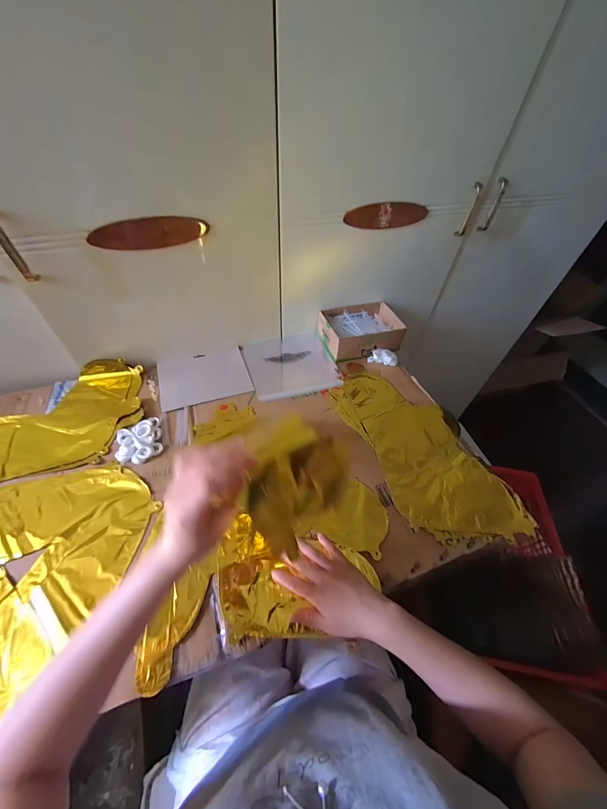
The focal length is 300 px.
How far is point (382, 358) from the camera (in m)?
0.707
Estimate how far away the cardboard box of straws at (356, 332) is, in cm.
74.5
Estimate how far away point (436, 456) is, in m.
0.561
